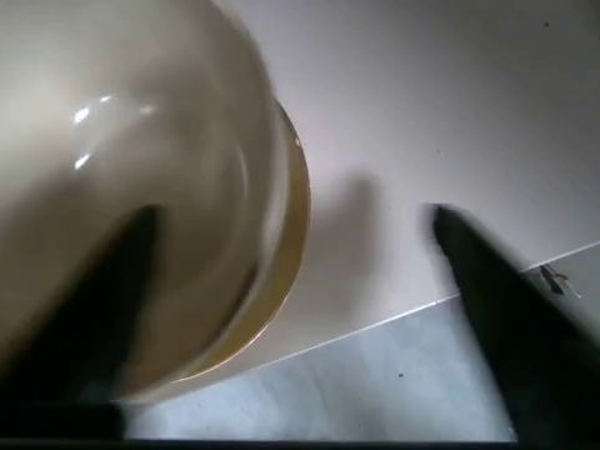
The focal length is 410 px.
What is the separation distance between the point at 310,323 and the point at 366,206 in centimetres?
6.3

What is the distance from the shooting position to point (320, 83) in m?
0.213

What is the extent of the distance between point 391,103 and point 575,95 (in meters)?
0.078

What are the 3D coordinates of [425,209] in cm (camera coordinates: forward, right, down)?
(19.3, 5.7, -0.7)

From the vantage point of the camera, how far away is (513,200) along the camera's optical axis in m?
0.189

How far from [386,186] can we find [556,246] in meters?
0.076

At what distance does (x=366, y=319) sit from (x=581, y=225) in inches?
3.91

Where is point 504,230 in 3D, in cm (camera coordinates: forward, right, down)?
(18.8, 9.0, 0.2)

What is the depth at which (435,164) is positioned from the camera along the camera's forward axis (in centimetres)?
19.8

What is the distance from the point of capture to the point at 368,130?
205 mm

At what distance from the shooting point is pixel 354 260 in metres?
0.200

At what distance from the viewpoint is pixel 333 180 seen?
0.677ft

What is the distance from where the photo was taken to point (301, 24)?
21.8 centimetres

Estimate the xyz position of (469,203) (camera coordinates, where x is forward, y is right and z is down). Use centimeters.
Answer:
(19.2, 7.7, -1.0)

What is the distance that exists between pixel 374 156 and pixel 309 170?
0.032m

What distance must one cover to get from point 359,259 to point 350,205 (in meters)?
0.027

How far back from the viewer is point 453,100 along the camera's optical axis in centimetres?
19.9

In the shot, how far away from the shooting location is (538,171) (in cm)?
18.8
